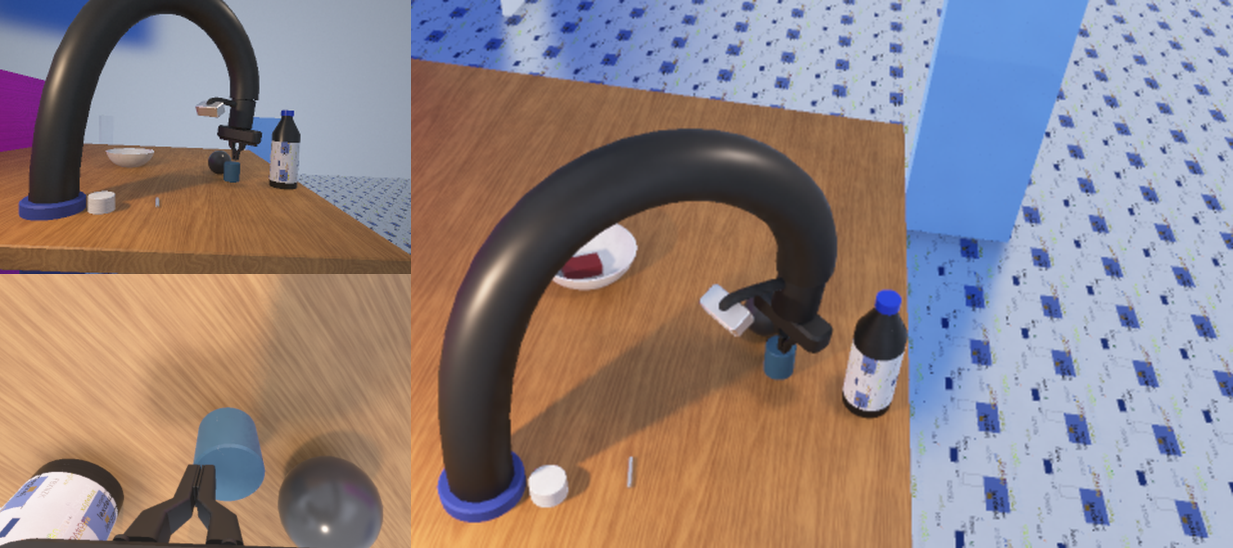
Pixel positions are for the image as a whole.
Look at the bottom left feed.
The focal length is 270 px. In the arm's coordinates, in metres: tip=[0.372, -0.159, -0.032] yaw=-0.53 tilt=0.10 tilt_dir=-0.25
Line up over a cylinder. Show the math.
Cylinder: pixel (230, 452)
Spot straight below the gripper: (203, 461)
Error right in the image ≈ 0.014 m
Error up in the image ≈ 0.005 m
Image right, in the arm's axes = (cos(yaw), sin(yaw)) = (cos(-0.53), sin(-0.53)) = (0.863, -0.506)
Image up, in the arm's axes = (-sin(yaw), cos(yaw)) = (0.506, 0.863)
Move = error right · image right + error up · image up = 0.014 · (0.863, -0.506) + 0.005 · (0.506, 0.863) = (0.015, -0.003) m
Goal = tip + move = (0.372, -0.159) + (0.015, -0.003) = (0.387, -0.162) m
Distance to move = √(0.015² + (-0.003)²) = 0.015 m
Lined up before moving (within 0.02 m)? 0.015 < 0.02, so yes
